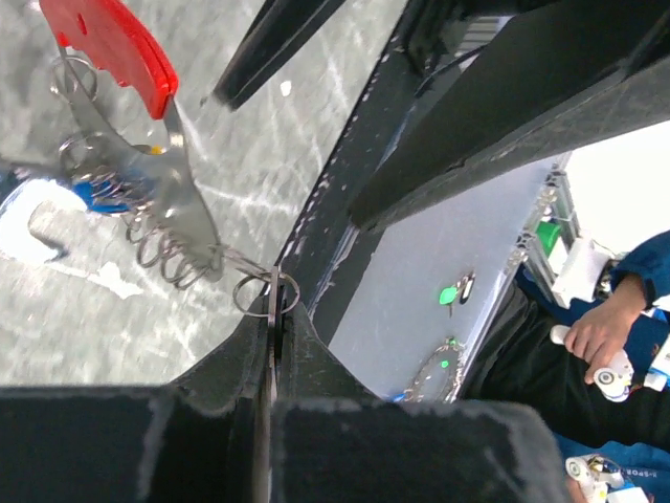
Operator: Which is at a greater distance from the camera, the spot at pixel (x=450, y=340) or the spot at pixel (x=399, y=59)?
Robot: spot at pixel (x=450, y=340)
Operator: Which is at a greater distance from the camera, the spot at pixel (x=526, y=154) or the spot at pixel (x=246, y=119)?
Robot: spot at pixel (x=246, y=119)
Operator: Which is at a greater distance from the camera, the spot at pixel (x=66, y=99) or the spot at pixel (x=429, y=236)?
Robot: spot at pixel (x=429, y=236)
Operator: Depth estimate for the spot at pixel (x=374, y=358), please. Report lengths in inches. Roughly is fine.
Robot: 22
